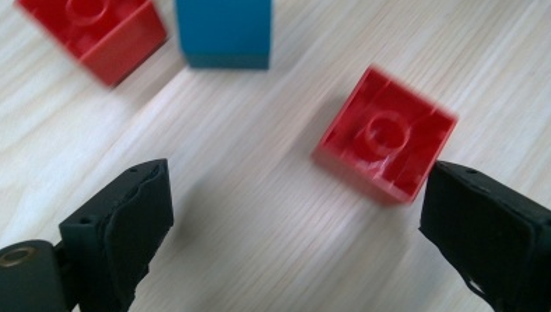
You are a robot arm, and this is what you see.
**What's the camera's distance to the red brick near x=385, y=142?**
100mm

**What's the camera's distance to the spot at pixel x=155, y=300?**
100mm

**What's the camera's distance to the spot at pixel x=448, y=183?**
81mm

